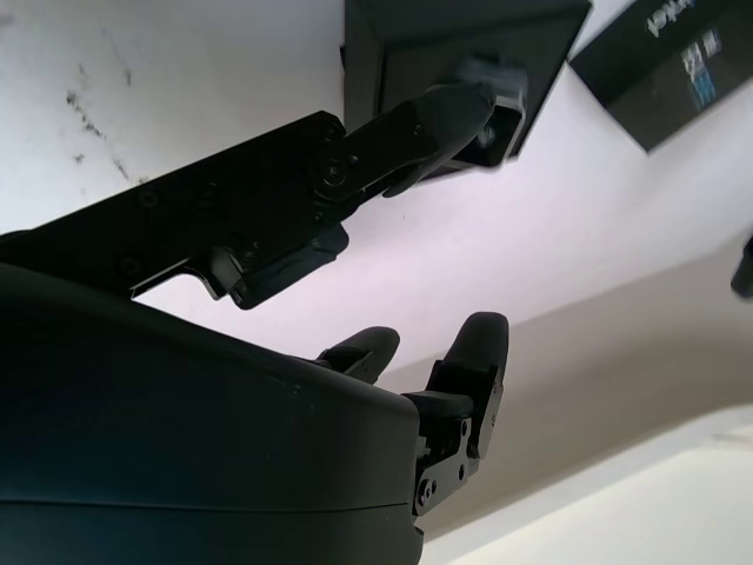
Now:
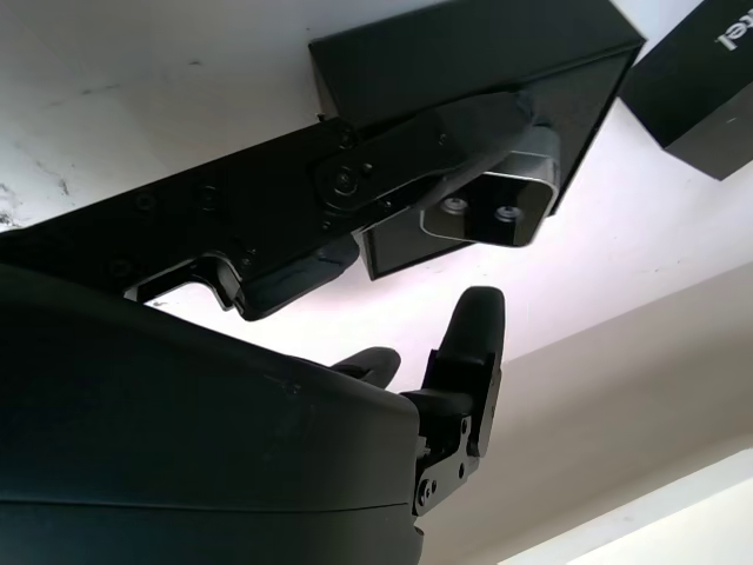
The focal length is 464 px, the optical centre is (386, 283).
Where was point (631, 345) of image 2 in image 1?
[575, 339]
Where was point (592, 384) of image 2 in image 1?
[539, 374]
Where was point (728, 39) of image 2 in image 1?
[656, 28]
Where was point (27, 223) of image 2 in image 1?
[96, 105]
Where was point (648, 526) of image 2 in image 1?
[583, 499]
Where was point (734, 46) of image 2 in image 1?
[658, 35]
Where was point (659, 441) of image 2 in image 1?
[596, 429]
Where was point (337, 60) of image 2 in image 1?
out of view
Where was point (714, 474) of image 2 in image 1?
[642, 453]
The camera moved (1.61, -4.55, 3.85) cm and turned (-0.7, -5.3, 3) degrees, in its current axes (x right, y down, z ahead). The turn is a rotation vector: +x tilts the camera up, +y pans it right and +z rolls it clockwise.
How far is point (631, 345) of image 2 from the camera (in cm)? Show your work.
Match in image 1: (575, 339)
Lens distortion: small
Without the rotation = (575, 339) rotated by (0.7, 5.3, -3) degrees = (630, 324)
Parallax in y = 324 - 345 = -21 px
Pixels from centre = 324 - 283 = 41 px
Depth = (focal length * move down - pixels from centre * move ahead) / parallax = (464 * (-4.55) - 41 * 3.85) / (-21) = (-2111.2 - 157.85) / (-21) = -2269.05 / (-21) = 108.1 cm
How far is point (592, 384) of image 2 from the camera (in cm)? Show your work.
Match in image 1: (539, 374)
Lens distortion: small
Without the rotation = (539, 374) rotated by (0.7, 5.3, -3) degrees = (592, 362)
Parallax in y = 362 - 384 = -22 px
Pixels from centre = 362 - 283 = 79 px
Depth = (focal length * move down - pixels from centre * move ahead) / parallax = (464 * (-4.55) - 79 * 3.85) / (-22) = (-2111.2 - 304.15) / (-22) = -2415.35 / (-22) = 109.8 cm
